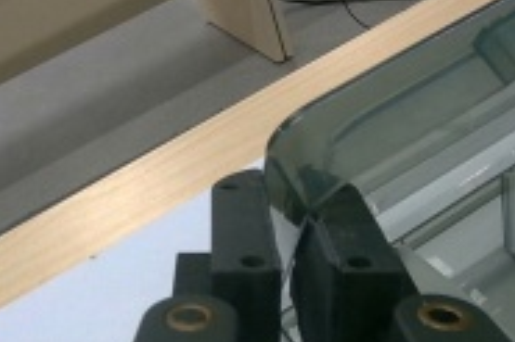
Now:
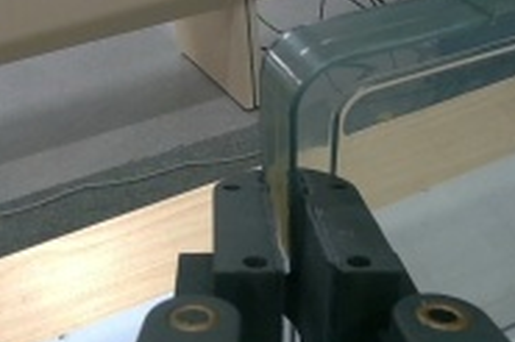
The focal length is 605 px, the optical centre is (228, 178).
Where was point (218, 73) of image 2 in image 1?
[244, 33]
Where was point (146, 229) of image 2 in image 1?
[161, 164]
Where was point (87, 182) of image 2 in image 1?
hidden
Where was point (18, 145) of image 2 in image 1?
[68, 140]
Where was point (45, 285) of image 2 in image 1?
[81, 225]
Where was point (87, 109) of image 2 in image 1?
[126, 94]
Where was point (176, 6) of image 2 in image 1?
out of view
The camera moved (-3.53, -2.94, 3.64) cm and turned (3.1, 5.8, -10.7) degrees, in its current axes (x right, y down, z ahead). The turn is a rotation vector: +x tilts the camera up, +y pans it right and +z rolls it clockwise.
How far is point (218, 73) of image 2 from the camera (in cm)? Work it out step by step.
Match in image 1: (244, 33)
Lens distortion: small
With the camera's turn undone = (244, 33) rotated by (-3.1, -5.8, 10.7) degrees = (207, 67)
Shift in x = 207 − 218 = -11 px
Pixels from centre = 207 − 228 = -21 px
Depth = (focal length × move right − pixels from centre × move ahead) ÷ shift = (605 × (-3.53) − (-21) × 3.64) ÷ (-11) = (-2135.65 − (-76.44)) ÷ (-11) = -2059.21 ÷ (-11) = 187.2 cm
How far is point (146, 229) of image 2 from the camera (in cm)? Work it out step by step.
Match in image 1: (161, 164)
Lens distortion: small
With the camera's turn undone = (161, 164) rotated by (-3.1, -5.8, 10.7) degrees = (99, 178)
Shift in y = 178 − 229 = -51 px
Pixels from centre = 178 − 178 = 0 px
Depth = (focal length × move down − pixels from centre × move ahead) ÷ shift = (605 × (-2.94) − 0 × 3.64) ÷ (-51) = (-1778.7 − 0) ÷ (-51) = -1778.7 ÷ (-51) = 34.9 cm
